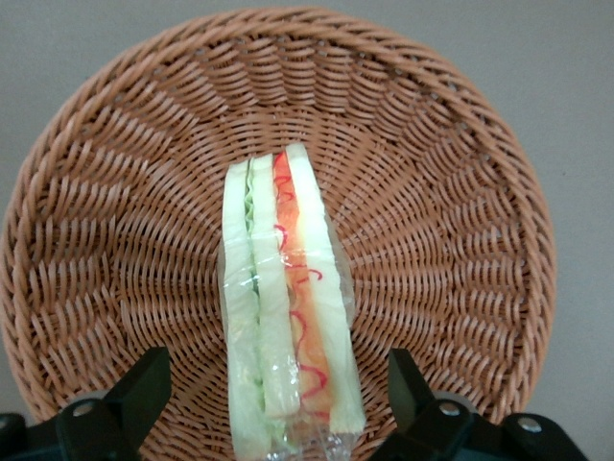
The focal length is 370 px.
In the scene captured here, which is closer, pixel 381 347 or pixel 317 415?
pixel 317 415

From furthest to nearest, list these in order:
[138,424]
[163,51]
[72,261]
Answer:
[72,261] > [163,51] > [138,424]

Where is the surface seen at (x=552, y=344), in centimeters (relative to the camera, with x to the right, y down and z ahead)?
(17.3, 7.7, 26.3)

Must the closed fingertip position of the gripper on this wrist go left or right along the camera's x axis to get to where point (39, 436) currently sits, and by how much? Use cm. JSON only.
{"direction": "left", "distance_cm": 6.1}

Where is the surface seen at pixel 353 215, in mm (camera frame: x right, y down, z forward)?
(28, -13, 235)

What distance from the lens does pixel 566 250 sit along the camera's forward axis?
259mm

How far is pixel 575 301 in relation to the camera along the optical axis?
26.2 cm

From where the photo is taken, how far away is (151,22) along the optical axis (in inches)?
9.25

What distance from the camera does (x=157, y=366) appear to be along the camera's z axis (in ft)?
0.45

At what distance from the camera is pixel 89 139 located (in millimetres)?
194

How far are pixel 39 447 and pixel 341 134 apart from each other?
199mm

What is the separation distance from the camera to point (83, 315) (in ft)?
0.72

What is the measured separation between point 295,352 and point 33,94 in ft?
0.78

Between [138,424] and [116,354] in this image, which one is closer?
[138,424]

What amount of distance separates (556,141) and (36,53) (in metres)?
0.34

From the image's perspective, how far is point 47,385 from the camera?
200 mm

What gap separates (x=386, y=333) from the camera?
0.795 ft

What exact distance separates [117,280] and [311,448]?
16.5 centimetres

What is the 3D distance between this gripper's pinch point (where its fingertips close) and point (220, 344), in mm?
90

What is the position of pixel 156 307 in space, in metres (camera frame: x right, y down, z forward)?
(-0.097, 0.046, 0.235)

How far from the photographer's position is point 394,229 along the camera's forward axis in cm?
23.6

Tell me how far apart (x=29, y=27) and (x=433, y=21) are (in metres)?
0.26

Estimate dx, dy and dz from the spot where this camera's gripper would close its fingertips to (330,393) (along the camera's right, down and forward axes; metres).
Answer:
(0.020, 0.005, -0.029)

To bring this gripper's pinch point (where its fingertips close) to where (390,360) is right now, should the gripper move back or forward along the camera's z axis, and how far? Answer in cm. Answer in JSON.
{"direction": "back", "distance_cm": 2.4}

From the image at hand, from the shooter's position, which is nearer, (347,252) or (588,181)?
(347,252)

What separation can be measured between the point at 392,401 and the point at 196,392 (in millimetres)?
150

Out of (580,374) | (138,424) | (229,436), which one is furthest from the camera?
(580,374)
